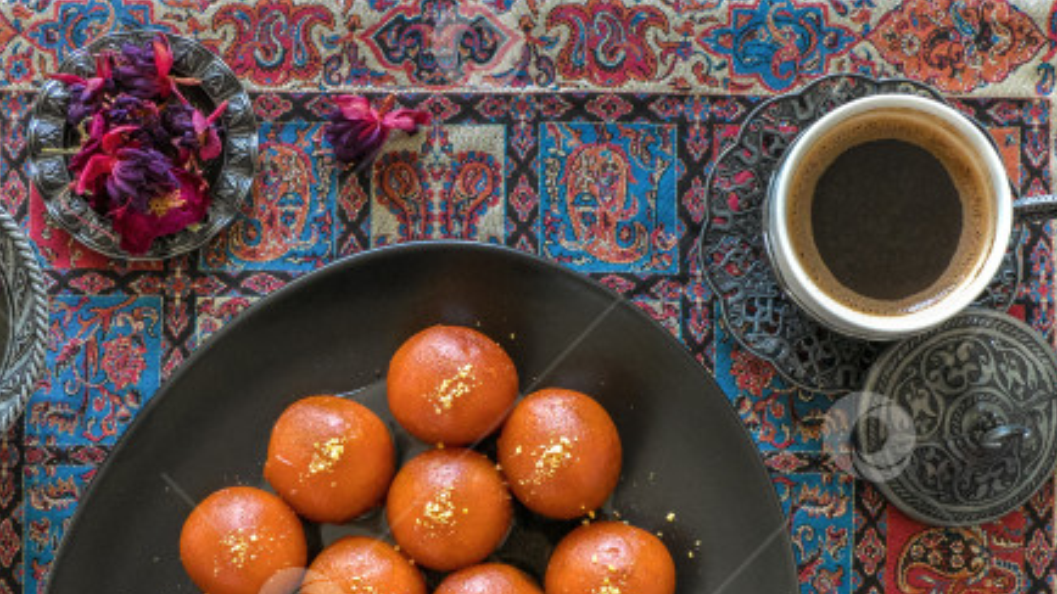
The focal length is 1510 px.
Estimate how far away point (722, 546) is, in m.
0.463
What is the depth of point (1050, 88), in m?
0.505
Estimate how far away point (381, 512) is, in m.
0.477
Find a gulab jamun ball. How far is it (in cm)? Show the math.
Pixel: (451, 385)
Edges: (388, 388), (515, 383)
Size in the image = √((515 − 388)² + (388 − 383)²) = 127 px
Real size ≈ 3.8 cm
Depth = focal length × real size ÷ size in the image = 1510 × 3.8 ÷ 127 = 45.2 cm
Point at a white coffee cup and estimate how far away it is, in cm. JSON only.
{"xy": [968, 183], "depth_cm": 45.9}
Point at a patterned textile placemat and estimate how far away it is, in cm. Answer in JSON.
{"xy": [585, 181], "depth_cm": 50.4}
